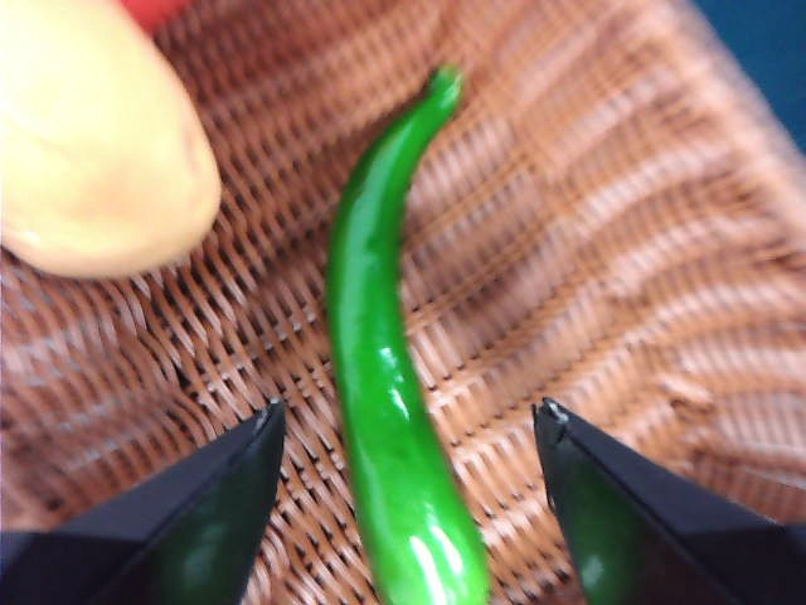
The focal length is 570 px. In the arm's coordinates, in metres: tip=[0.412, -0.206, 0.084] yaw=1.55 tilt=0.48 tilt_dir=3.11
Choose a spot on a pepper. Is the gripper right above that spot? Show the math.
Pepper: pixel (423, 547)
Going straight down, the gripper lands at: (415, 426)
Error right in the image: about 0.003 m
Error up in the image: about -0.031 m
Image right, in the arm's axes = (cos(yaw), sin(yaw)) = (cos(1.55), sin(1.55)) = (0.021, 1.000)
Image up, in the arm's axes = (-sin(yaw), cos(yaw)) = (-1.000, 0.021)
Move = error right * image right + error up * image up = 0.003 * (0.021, 1.000) + (-0.031) * (-1.000, 0.021) = (0.031, 0.002) m
New position = tip + move = (0.412, -0.206) + (0.031, 0.002) = (0.443, -0.204) m
Length of the move = sqrt(0.031^2 + 0.002^2) = 0.031 m
Lined up (within 0.02 m)? 0.031 >= 0.02, so no
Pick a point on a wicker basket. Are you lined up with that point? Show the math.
Wicker basket: pixel (606, 259)
Going straight down, the gripper lands at: (415, 426)
Error right in the image: about 0.062 m
Error up in the image: about 0.050 m
Image right, in the arm's axes = (cos(yaw), sin(yaw)) = (cos(1.55), sin(1.55)) = (0.021, 1.000)
Image up, in the arm's axes = (-sin(yaw), cos(yaw)) = (-1.000, 0.021)
Move = error right * image right + error up * image up = 0.062 * (0.021, 1.000) + 0.050 * (-1.000, 0.021) = (-0.049, 0.063) m
New position = tip + move = (0.412, -0.206) + (-0.049, 0.063) = (0.363, -0.143) m
Length of the move = sqrt((-0.049)^2 + 0.063^2) = 0.080 m
Lined up (within 0.02 m)? 0.080 >= 0.02, so no
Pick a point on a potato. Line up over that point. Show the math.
Potato: pixel (110, 182)
Going straight down, the gripper lands at: (415, 426)
Error right in the image: about -0.072 m
Error up in the image: about 0.061 m
Image right, in the arm's axes = (cos(yaw), sin(yaw)) = (cos(1.55), sin(1.55)) = (0.021, 1.000)
Image up, in the arm's axes = (-sin(yaw), cos(yaw)) = (-1.000, 0.021)
Move = error right * image right + error up * image up = -0.072 * (0.021, 1.000) + 0.061 * (-1.000, 0.021) = (-0.063, -0.071) m
New position = tip + move = (0.412, -0.206) + (-0.063, -0.071) = (0.349, -0.277) m
Length of the move = sqrt((-0.063)^2 + (-0.071)^2) = 0.095 m
Lined up already (within 0.02 m)? 0.095 >= 0.02, so no
